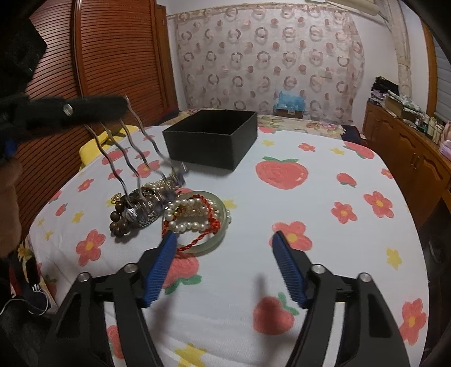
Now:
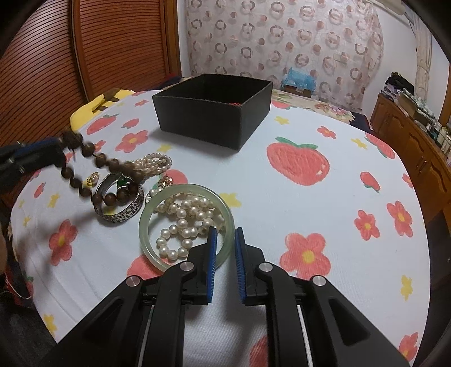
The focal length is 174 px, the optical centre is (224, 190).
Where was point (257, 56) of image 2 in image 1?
[248, 84]
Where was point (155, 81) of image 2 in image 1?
[155, 116]
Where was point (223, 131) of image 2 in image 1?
[219, 156]
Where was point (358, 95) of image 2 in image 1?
[347, 107]
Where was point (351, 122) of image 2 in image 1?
[342, 135]
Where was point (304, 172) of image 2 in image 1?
[285, 179]
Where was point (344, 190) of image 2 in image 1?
[321, 189]
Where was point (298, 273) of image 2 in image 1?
hidden
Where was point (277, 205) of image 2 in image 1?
[264, 205]
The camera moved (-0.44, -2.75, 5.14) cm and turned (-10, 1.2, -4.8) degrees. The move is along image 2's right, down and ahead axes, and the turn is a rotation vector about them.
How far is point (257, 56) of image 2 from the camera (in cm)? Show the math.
Match in image 1: (248, 84)
Lens distortion: too large to triangulate
Estimated depth: about 153.2 cm
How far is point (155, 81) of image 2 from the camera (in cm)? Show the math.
Match in image 1: (155, 116)
Lens distortion: too large to triangulate
Estimated depth: about 102.9 cm
